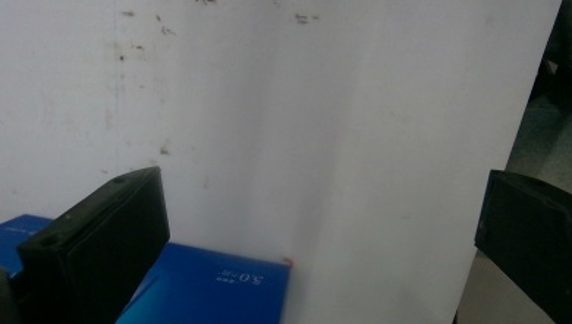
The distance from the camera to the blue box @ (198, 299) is 21 cm.
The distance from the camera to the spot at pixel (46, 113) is 26 cm.
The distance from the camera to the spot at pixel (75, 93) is 25 cm.
